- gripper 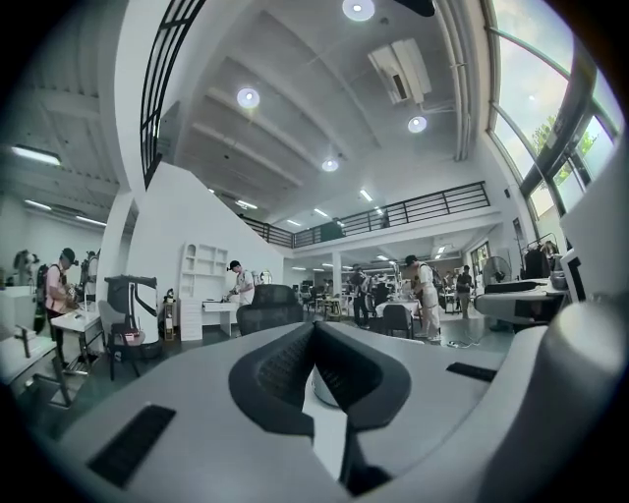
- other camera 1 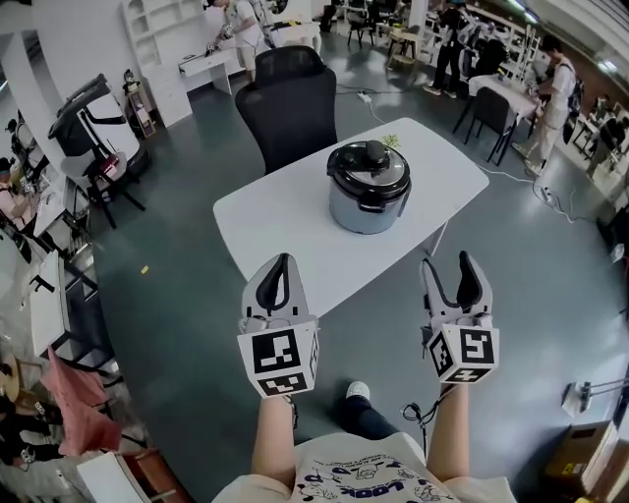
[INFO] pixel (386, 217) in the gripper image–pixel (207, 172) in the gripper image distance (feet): 28.0
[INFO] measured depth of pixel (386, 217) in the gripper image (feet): 16.8
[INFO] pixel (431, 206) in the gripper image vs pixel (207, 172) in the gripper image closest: pixel (431, 206) in the gripper image
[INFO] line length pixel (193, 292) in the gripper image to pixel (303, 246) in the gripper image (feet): 16.8
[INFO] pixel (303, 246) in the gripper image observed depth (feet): 23.7
